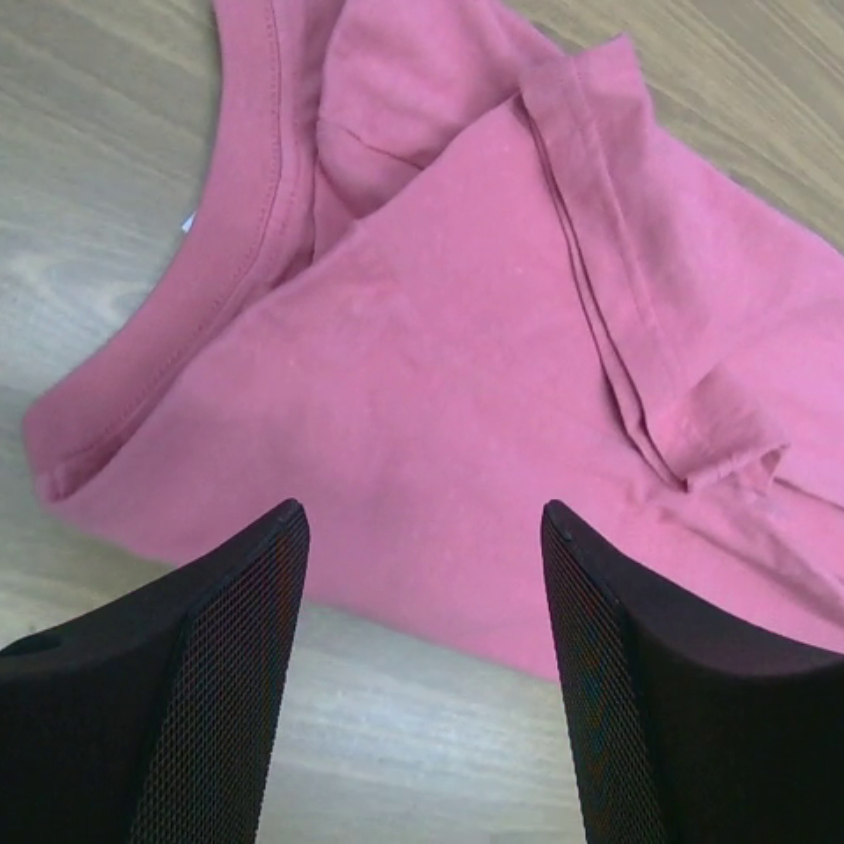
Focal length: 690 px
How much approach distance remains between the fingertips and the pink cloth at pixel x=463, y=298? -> 12.6 cm in the pointing direction.
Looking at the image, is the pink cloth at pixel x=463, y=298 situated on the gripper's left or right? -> Right, I think.
